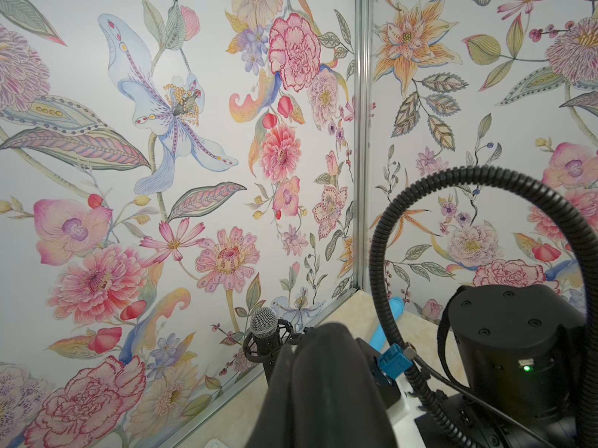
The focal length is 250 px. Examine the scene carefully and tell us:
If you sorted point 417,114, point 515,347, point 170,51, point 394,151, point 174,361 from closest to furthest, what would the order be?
point 515,347
point 170,51
point 174,361
point 417,114
point 394,151

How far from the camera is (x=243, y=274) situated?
0.58m

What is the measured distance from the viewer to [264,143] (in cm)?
55.3

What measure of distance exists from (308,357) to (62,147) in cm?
42.6

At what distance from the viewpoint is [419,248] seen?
76.3cm

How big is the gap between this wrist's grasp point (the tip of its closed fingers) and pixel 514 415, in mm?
159

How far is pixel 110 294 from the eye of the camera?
39.7cm

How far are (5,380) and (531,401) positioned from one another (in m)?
0.56

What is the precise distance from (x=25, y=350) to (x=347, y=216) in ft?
2.44

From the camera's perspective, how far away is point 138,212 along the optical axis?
1.332 feet

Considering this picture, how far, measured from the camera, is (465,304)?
18.4 centimetres

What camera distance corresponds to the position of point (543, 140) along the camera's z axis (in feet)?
1.68

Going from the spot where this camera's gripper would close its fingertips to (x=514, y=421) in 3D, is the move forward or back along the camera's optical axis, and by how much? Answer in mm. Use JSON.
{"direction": "forward", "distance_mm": 60}

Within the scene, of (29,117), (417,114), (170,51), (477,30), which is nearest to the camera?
(29,117)

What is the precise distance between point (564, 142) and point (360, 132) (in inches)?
17.89

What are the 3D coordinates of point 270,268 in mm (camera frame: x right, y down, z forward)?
(-71, 104, 633)

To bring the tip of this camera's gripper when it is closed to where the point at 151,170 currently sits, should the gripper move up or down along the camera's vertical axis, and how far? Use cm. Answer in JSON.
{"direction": "up", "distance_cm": 13.1}

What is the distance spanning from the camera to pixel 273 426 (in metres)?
0.06

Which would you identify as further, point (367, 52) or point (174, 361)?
point (367, 52)

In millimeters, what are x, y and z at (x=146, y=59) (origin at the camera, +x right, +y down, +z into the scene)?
(-232, -235, 377)

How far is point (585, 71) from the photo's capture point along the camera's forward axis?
0.45 m

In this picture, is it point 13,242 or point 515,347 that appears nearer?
point 515,347

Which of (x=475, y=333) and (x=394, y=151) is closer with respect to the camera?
(x=475, y=333)

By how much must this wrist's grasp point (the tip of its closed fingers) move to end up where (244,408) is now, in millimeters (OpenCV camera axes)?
(-115, 319, 446)

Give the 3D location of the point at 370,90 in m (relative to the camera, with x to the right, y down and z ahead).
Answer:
(0.213, -0.372, 0.737)

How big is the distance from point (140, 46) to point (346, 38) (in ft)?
1.74

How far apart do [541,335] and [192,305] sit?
1.657 ft
